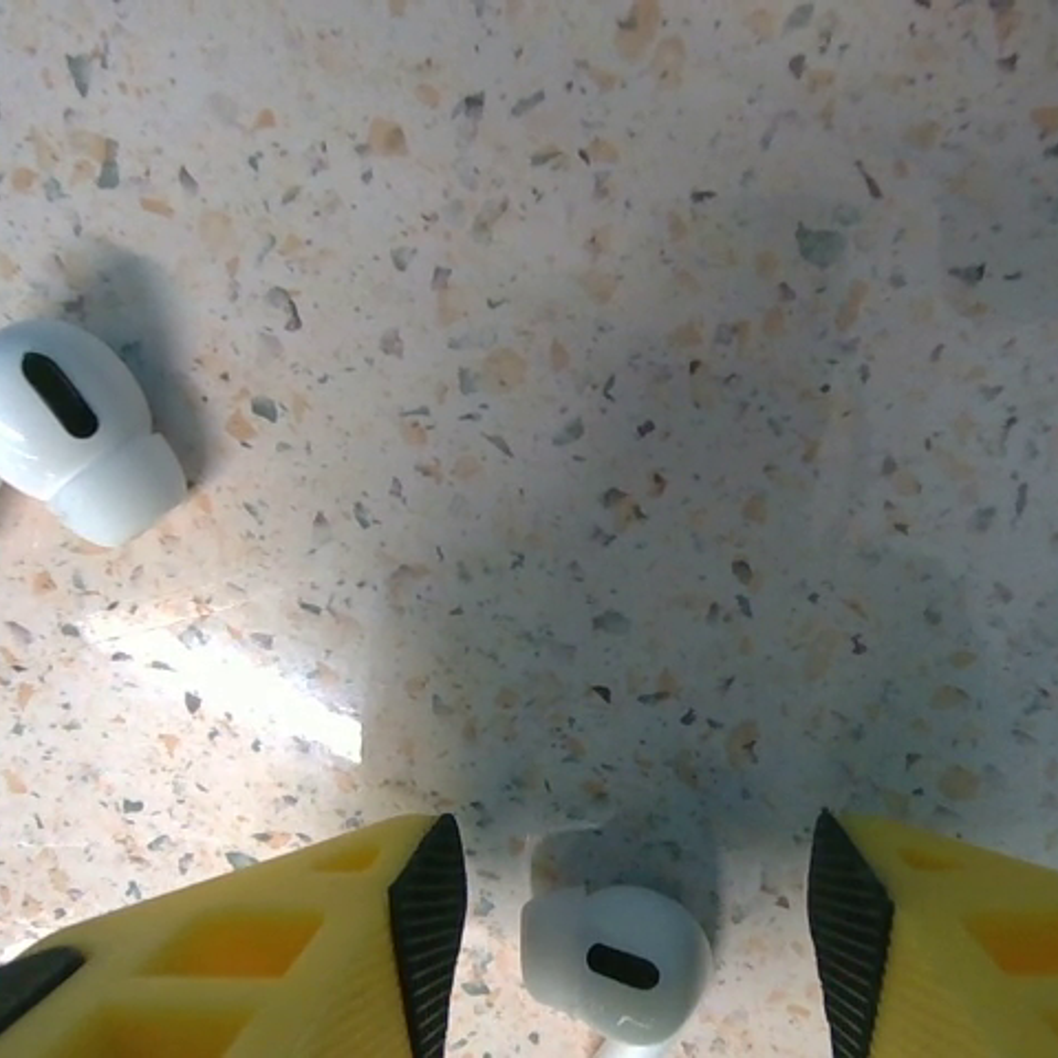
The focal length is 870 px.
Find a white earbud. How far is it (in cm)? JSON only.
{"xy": [616, 957], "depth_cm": 8.8}
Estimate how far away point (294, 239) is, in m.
0.085
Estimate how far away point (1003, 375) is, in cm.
8.4
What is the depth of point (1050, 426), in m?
0.085
